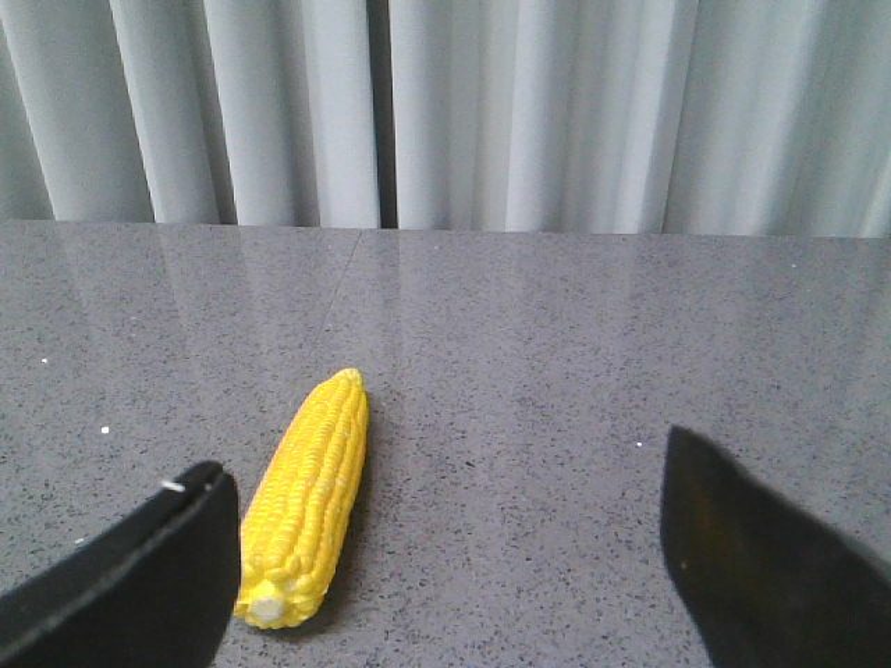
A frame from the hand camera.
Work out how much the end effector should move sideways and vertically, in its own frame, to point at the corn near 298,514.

Left by 7 cm, down by 12 cm

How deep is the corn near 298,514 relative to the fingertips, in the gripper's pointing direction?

Roughly 16 cm

